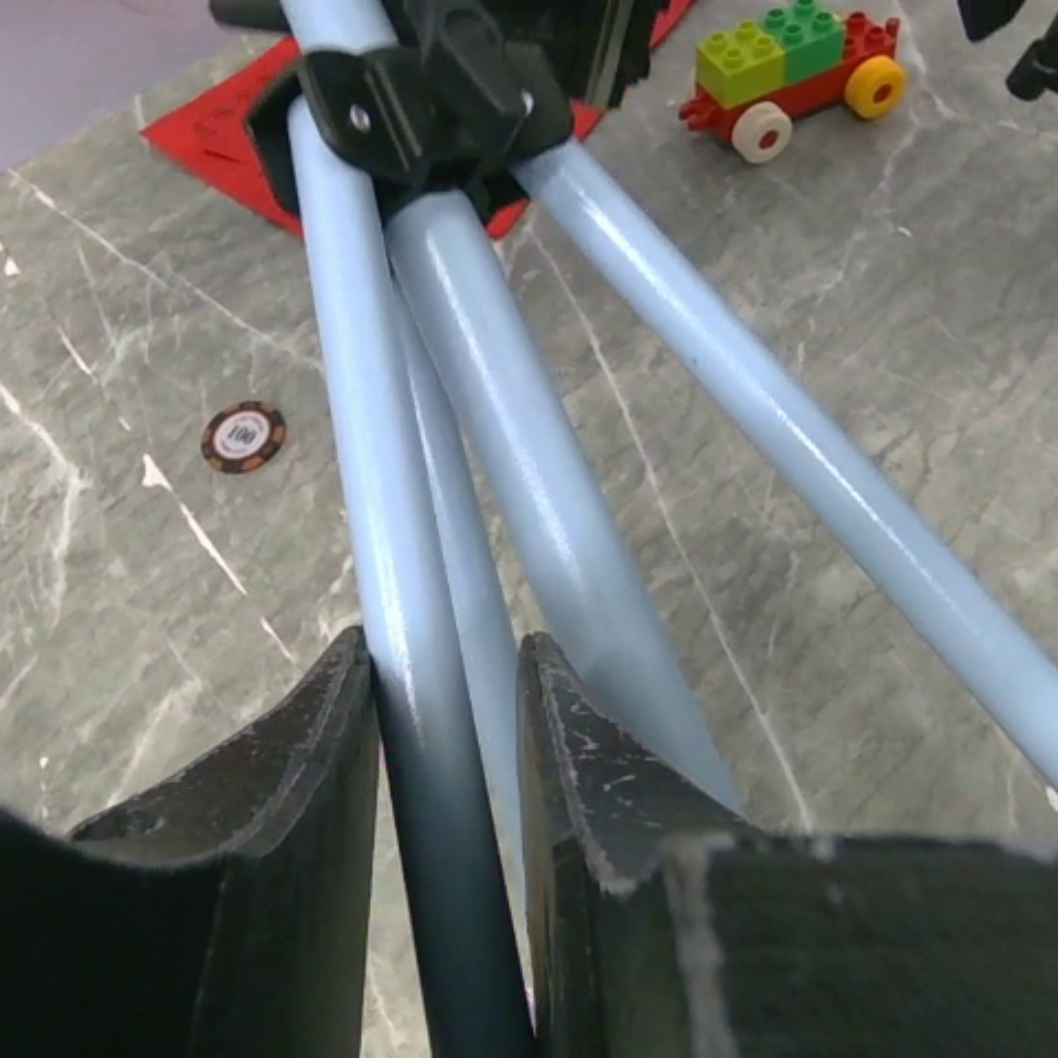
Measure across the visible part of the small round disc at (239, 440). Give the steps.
True span ≈ 4.0 cm
Opposite edges: (213, 467), (274, 406)
Span in pixels = √((274 − 213)² + (467 − 406)²) = 86 px
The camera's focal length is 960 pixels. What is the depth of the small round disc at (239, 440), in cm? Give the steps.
Depth = focal length × true span / span in pixels = 960 × 4.0 / 86 = 44.7 cm
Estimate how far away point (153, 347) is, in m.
0.484
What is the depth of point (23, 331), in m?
0.507
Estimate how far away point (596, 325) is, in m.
0.443
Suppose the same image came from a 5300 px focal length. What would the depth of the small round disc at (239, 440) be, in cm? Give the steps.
Depth = focal length × true span / span in pixels = 5300 × 4.0 / 86 = 246.5 cm
